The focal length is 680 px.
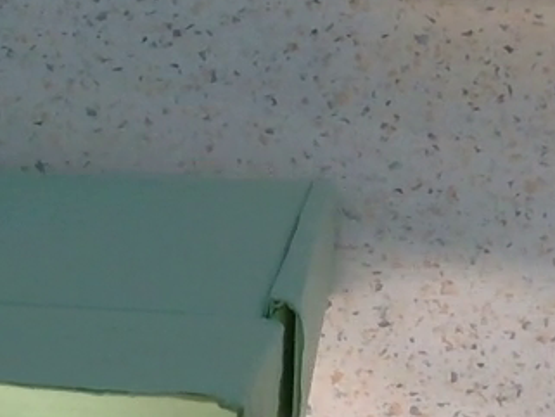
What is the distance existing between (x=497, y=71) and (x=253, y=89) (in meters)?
0.079

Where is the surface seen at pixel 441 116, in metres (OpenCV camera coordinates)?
(0.053, -0.029, 0.221)

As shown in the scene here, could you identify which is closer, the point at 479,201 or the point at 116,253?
the point at 116,253

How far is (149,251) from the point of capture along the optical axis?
0.518ft

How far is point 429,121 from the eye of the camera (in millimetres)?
221

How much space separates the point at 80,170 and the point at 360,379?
0.117m

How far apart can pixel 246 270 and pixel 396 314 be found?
86 millimetres

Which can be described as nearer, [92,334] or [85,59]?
[92,334]

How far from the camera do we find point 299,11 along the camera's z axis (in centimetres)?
23.1

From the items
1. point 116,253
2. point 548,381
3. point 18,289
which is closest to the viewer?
point 18,289

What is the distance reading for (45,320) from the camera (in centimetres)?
12.3

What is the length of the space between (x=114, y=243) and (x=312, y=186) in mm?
70

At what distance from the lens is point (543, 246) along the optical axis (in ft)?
0.697

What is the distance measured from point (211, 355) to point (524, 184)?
143mm

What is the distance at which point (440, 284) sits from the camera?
0.704 feet

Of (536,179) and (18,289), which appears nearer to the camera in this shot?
(18,289)

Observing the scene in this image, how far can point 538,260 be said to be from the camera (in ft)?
0.696

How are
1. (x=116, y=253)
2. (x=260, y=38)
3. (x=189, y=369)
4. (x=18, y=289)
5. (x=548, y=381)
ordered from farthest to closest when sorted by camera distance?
(x=260, y=38)
(x=548, y=381)
(x=116, y=253)
(x=18, y=289)
(x=189, y=369)

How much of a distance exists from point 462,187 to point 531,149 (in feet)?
0.080

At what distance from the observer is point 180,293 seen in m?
0.133

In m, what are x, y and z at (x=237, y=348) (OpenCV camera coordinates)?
(-0.006, 0.022, 0.108)

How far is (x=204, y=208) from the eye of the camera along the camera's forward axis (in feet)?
0.632

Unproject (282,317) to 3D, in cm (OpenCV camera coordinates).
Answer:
(0.1, 2.0, 12.5)
